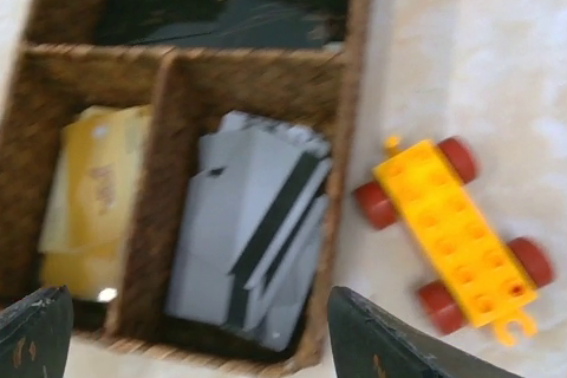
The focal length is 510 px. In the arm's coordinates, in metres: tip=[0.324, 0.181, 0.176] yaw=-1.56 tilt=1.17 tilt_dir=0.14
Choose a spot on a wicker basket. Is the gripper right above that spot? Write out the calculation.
Wicker basket: pixel (287, 85)
Going straight down, the gripper lands at: (275, 333)
Gap right in the image ≈ 0.018 m
Gap up in the image ≈ 0.128 m
Image right, in the arm's axes = (cos(yaw), sin(yaw)) = (cos(-1.56), sin(-1.56)) = (0.011, -1.000)
Image up, in the arm's axes = (-sin(yaw), cos(yaw)) = (1.000, 0.011)
Move = gap right × image right + gap up × image up = 0.018 × (0.011, -1.000) + 0.128 × (1.000, 0.011) = (0.128, -0.017) m
New position = tip + move = (0.324, 0.181) + (0.128, -0.017) = (0.452, 0.164) m
Length of the move = √(0.128² + (-0.017)²) = 0.129 m
Lined up (within 0.02 m)? 0.129 ≥ 0.02, so no
